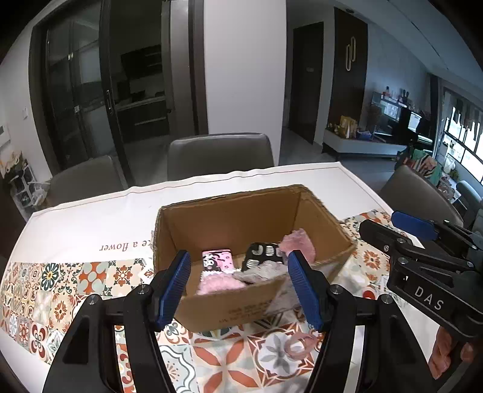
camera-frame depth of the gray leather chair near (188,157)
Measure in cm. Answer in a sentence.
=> The gray leather chair near (188,157) sits about 60.0 centimeters away.
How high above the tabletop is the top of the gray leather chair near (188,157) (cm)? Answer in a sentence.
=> It reaches 9.6 centimeters.
